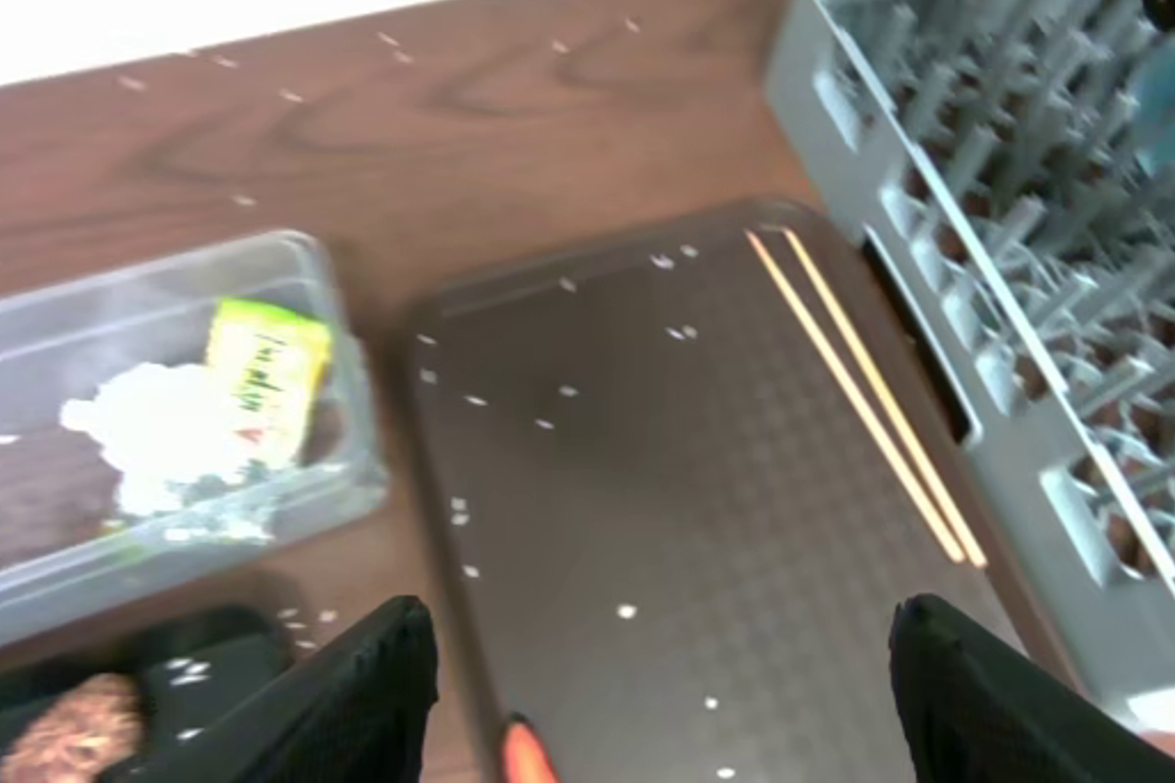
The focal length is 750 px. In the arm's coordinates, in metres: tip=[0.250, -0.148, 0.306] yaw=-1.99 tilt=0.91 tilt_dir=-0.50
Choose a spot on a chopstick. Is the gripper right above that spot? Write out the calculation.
Chopstick: at (770, 266)
Going straight down, the gripper lands at: (598, 704)
Offset right in the picture ~ 0.098 m
Offset up in the picture ~ 0.264 m
Picture right, in the arm's axes = (cos(yaw), sin(yaw)) = (cos(-1.99), sin(-1.99)) = (-0.407, -0.913)
Picture up, in the arm's axes = (-sin(yaw), cos(yaw)) = (0.913, -0.407)
Move = offset right * picture right + offset up * picture up = 0.098 * (-0.407, -0.913) + 0.264 * (0.913, -0.407) = (0.201, -0.197) m
New position = tip + move = (0.250, -0.148) + (0.201, -0.197) = (0.451, -0.345) m
Length of the move = sqrt(0.201**2 + (-0.197)**2) = 0.281 m
Lined up (within 0.02 m)? 0.281 >= 0.02, so no
